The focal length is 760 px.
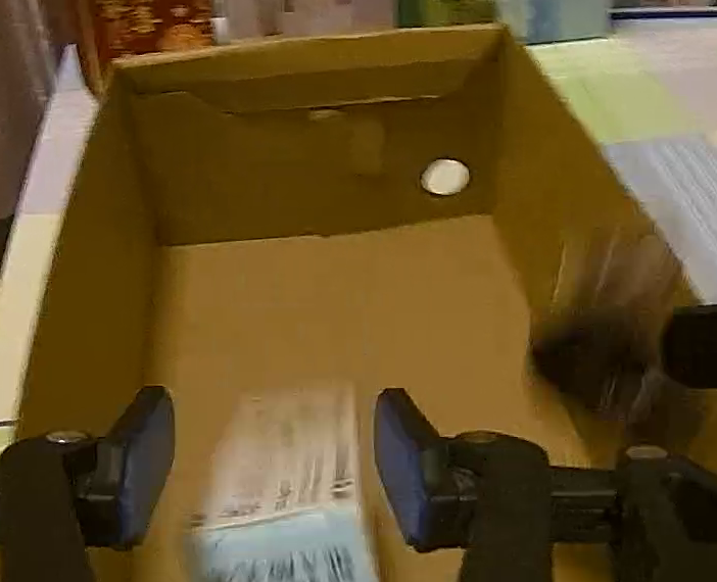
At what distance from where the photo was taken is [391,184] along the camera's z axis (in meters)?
0.442

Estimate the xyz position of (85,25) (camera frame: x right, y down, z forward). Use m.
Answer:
(-0.208, -0.203, 0.531)

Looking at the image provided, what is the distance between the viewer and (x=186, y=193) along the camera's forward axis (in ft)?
1.411

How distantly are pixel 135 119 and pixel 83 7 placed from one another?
197mm

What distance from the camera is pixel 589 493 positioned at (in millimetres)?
96

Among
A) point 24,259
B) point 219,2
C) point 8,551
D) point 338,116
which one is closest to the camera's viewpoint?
point 8,551

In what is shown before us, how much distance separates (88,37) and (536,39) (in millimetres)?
380

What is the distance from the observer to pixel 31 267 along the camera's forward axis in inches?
17.71

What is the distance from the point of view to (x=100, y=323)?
307mm

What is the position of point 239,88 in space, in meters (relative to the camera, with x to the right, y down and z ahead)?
(-0.062, -0.107, 0.389)

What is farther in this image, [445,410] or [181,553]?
[445,410]

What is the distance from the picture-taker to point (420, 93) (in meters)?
0.402

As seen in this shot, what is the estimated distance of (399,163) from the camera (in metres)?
0.434

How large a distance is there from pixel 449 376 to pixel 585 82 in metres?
0.332

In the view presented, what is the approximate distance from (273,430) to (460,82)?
0.680 feet

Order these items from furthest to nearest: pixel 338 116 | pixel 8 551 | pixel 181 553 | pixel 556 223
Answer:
pixel 338 116 → pixel 556 223 → pixel 181 553 → pixel 8 551

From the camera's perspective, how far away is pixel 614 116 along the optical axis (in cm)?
55.8

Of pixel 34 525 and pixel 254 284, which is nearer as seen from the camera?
pixel 34 525

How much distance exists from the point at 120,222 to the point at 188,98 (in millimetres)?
81

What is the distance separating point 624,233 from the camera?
0.283 metres

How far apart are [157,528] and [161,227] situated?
0.640ft

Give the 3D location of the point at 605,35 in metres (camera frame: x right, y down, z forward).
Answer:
(0.232, -0.229, 0.649)
